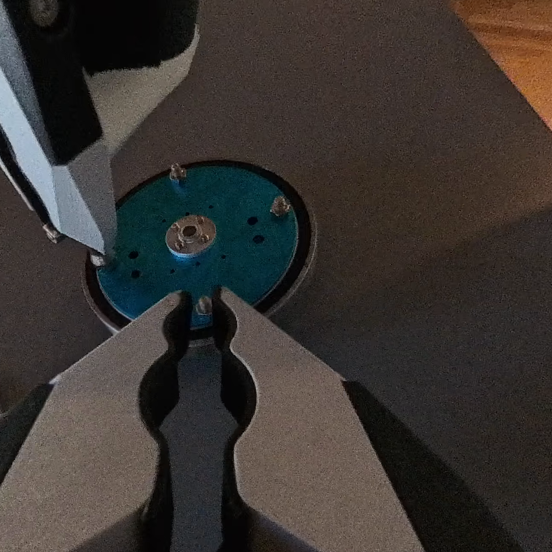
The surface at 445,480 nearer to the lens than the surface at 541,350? yes
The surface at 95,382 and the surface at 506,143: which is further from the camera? the surface at 506,143
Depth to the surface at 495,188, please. about 8.7 inches
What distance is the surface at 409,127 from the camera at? about 9.9 inches
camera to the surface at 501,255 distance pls about 7.9 inches
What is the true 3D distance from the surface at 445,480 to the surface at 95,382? about 2.6 inches
